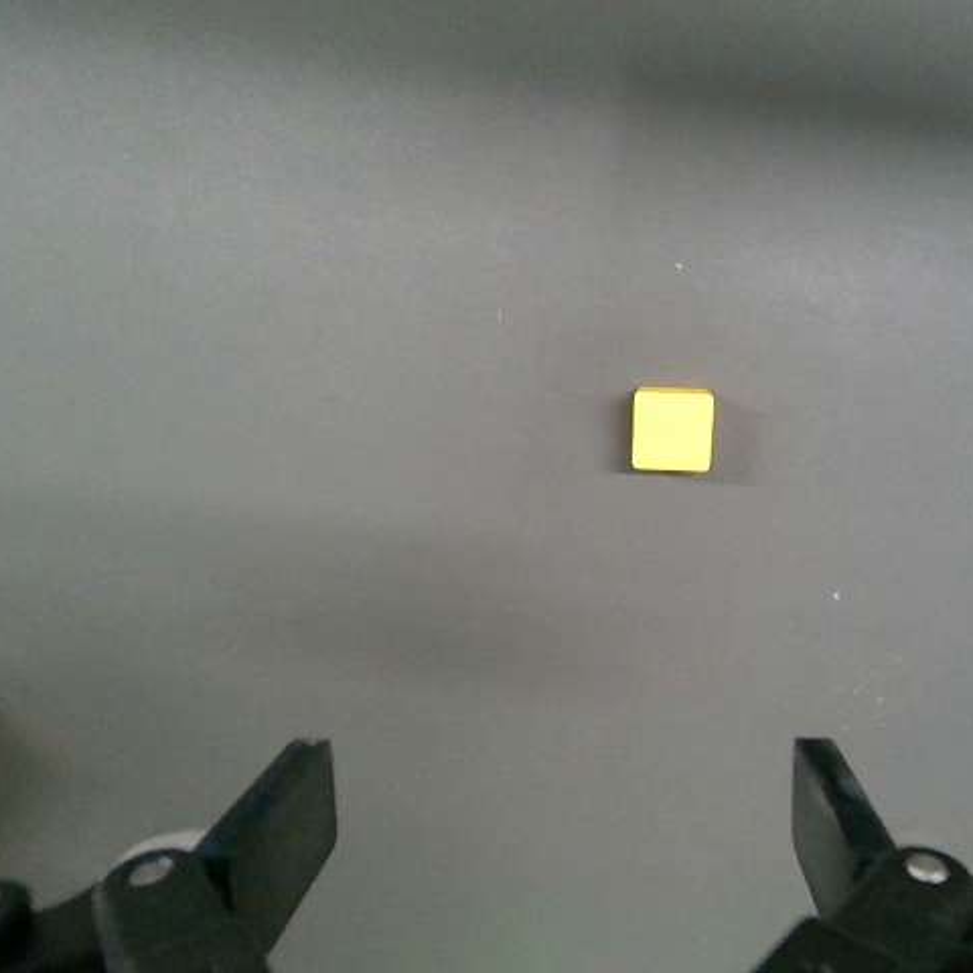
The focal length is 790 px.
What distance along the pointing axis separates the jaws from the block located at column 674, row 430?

34.5 cm.

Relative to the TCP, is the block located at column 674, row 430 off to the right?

Yep.

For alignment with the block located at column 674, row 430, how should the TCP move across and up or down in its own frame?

Right by 6.2 cm; up by 5.8 cm.

